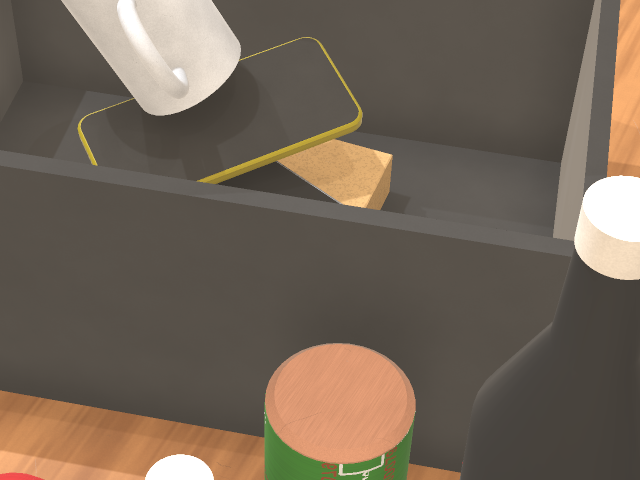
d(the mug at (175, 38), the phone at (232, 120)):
6.9 cm
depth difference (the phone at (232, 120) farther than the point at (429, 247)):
18.3 cm
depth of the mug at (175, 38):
75.6 cm
